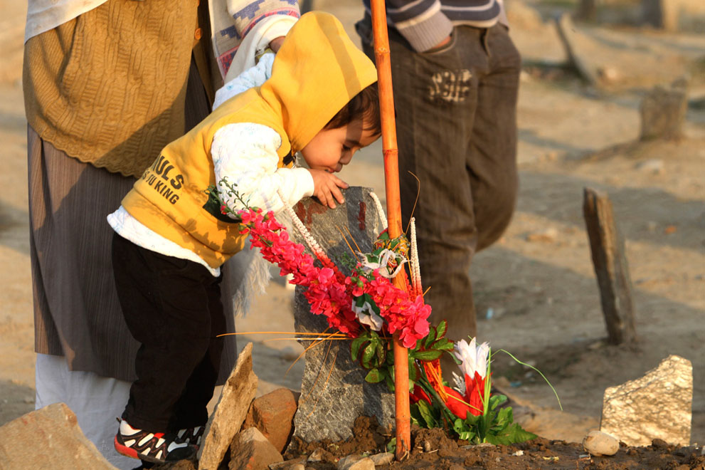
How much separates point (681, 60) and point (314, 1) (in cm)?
804

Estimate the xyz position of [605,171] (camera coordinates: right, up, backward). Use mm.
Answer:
(2758, 688, -17937)

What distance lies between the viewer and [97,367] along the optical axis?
564cm

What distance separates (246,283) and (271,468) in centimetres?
119

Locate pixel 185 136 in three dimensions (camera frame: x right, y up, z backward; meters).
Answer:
(-0.49, 0.29, -4.79)

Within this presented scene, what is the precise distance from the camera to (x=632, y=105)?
24891 mm

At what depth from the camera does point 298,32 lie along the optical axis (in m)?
4.73

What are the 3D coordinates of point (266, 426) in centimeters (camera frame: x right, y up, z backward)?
(-27, -61, -519)

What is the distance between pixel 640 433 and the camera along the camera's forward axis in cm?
564

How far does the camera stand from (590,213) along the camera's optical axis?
9523 mm

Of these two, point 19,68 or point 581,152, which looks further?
point 19,68

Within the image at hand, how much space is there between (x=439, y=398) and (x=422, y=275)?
239 centimetres

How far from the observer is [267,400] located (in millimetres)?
5285

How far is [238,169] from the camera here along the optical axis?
4449 millimetres

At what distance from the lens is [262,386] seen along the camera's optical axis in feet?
27.3

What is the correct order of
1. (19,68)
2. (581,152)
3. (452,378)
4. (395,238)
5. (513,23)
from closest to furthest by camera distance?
(395,238)
(452,378)
(581,152)
(19,68)
(513,23)

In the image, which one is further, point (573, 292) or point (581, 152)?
point (581, 152)

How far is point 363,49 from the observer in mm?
7621

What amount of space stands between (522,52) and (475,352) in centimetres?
2709

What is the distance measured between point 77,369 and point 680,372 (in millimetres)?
2075

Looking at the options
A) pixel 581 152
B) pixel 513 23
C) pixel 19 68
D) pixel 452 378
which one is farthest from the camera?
pixel 513 23

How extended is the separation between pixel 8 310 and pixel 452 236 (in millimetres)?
3735

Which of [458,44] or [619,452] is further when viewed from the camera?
[458,44]
